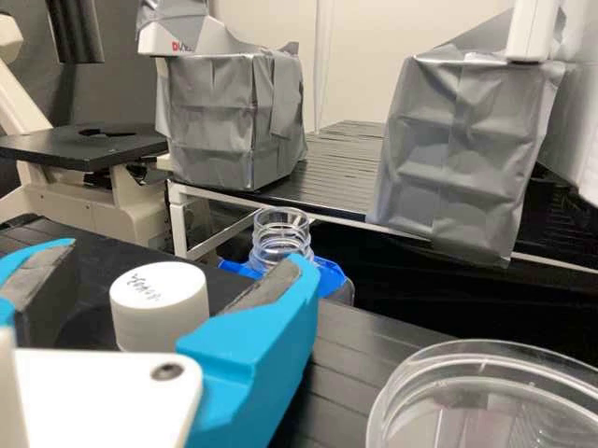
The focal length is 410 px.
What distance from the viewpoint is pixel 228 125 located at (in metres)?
0.34

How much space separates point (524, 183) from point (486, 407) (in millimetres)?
142

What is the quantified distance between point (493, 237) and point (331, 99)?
2.476 feet

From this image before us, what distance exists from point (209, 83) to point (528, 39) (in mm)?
231

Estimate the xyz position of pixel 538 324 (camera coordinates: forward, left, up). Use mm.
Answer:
(460, -267, -111)

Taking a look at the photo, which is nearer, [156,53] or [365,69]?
[156,53]

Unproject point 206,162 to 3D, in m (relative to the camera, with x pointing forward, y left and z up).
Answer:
(0.365, 0.082, 0.056)

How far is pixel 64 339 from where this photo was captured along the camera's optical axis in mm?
183

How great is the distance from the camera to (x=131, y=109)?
919mm

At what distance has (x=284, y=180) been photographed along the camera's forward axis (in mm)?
408

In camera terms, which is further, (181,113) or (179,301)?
(181,113)

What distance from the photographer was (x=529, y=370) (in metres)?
0.15

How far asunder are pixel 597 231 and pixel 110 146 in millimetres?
423

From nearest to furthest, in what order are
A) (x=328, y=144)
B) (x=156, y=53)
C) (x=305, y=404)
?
(x=305, y=404) < (x=156, y=53) < (x=328, y=144)

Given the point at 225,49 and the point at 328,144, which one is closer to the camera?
the point at 225,49

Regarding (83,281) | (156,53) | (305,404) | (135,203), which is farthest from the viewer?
(135,203)

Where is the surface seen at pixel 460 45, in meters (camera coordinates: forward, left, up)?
(0.286, -0.112, 0.125)

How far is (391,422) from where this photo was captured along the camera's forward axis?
13.6 centimetres

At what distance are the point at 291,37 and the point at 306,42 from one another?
4.0 cm

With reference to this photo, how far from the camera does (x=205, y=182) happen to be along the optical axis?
373 millimetres

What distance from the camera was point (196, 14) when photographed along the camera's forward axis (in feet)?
1.16

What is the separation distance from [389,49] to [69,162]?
0.69 m

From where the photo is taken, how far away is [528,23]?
0.21m
